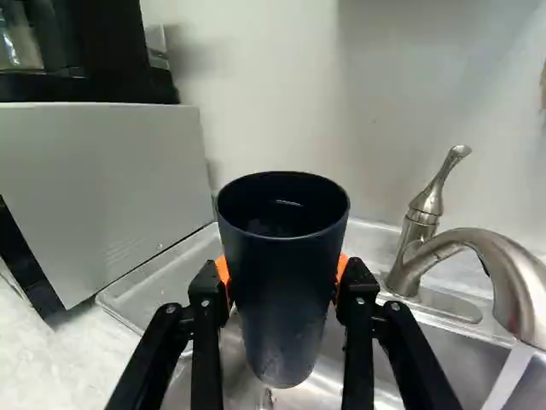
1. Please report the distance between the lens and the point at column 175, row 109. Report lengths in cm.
41.4 cm
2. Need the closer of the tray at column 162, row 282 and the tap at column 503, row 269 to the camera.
The tap
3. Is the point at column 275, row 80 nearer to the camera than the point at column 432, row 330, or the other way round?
The point at column 432, row 330
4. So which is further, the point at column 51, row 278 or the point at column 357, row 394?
The point at column 51, row 278
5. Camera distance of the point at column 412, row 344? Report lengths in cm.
9.8 cm
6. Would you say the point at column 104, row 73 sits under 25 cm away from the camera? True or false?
False
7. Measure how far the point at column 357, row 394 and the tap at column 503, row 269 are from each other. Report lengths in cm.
17.8 cm
